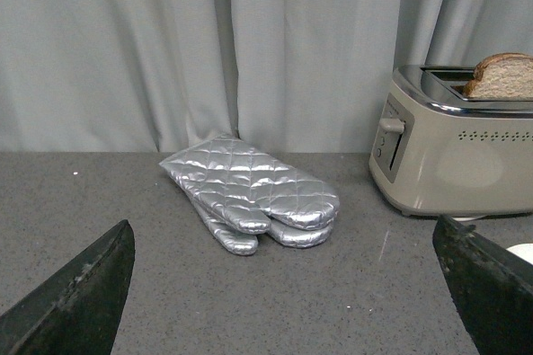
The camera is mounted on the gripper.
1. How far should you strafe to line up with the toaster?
10 in to the right.
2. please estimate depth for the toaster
18 in.
